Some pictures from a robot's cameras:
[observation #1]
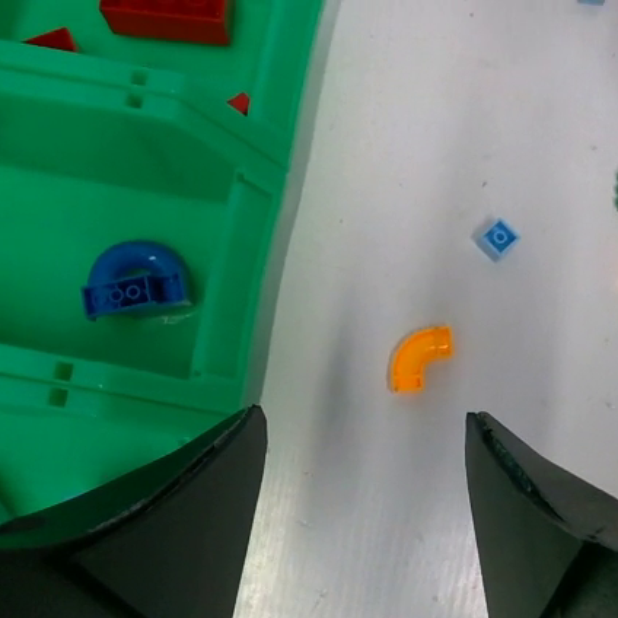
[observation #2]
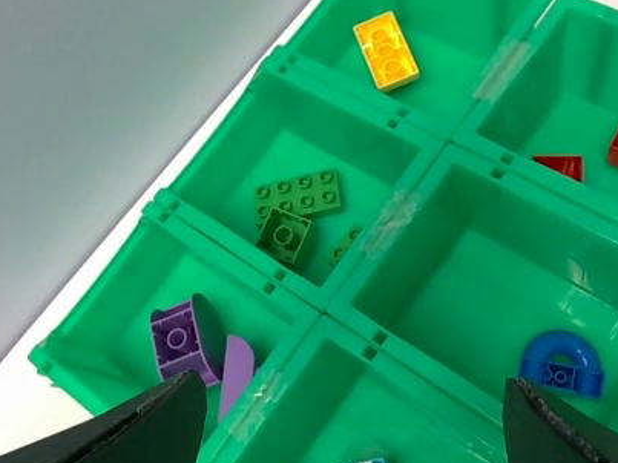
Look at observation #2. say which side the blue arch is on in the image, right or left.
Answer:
Right
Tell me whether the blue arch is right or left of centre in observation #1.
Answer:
Left
